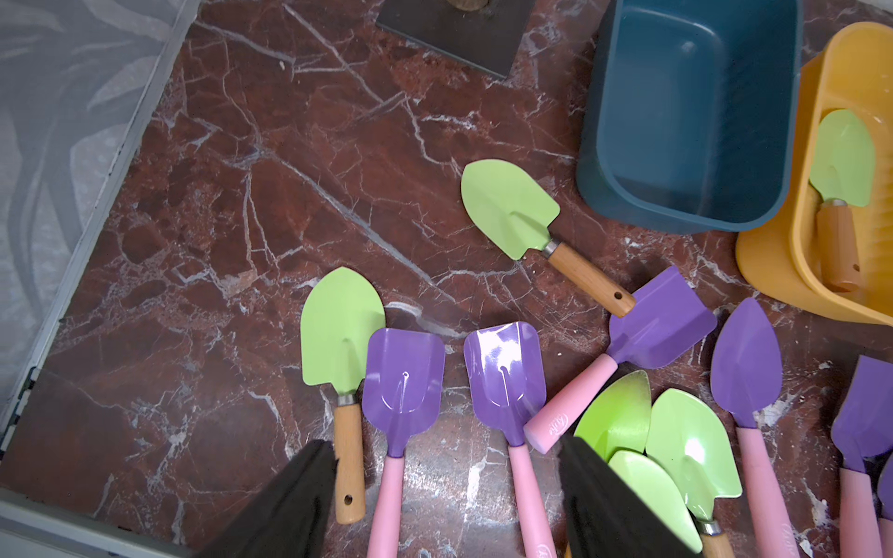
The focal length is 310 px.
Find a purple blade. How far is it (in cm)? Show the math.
Position in the image: (503, 357)
Opposite edges: (498, 326), (518, 445)
Apparent size = √((518 - 498)² + (445 - 326)²) = 121 px
Actual size ≈ 10.0 cm
Depth = focal length · actual size / apparent size = 310 · 10.0 / 121 = 25.6 cm
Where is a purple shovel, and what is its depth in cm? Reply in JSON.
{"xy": [745, 370], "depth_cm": 30.1}
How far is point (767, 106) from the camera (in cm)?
28.1
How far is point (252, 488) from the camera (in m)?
0.271
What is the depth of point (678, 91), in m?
0.330
